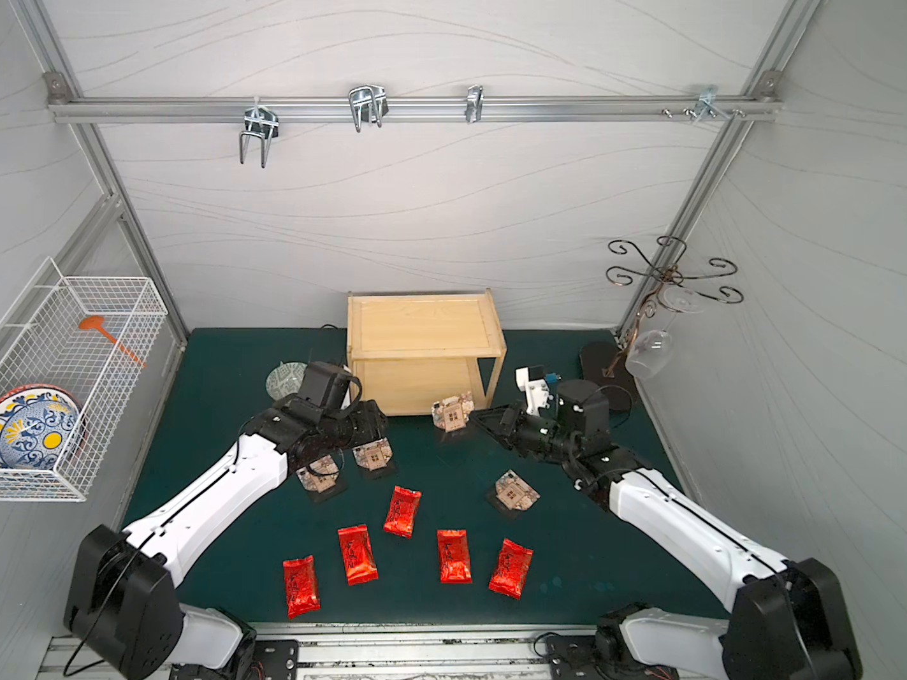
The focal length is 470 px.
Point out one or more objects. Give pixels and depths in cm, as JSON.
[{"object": "clear wine glass", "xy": [651, 348], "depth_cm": 90.9}, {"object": "orange plastic spatula", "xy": [92, 322], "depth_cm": 79.9}, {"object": "white wire basket", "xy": [83, 347], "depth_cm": 77.4}, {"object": "metal scroll cup stand", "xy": [619, 276], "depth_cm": 87.7}]
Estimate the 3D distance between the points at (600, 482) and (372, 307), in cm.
57.0
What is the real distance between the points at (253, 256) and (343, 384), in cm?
57.1
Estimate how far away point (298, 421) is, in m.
0.608
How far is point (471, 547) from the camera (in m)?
0.856
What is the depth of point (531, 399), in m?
0.754
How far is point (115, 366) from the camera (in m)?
0.670
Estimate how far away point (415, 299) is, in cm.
100.7
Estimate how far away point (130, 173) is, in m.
0.937
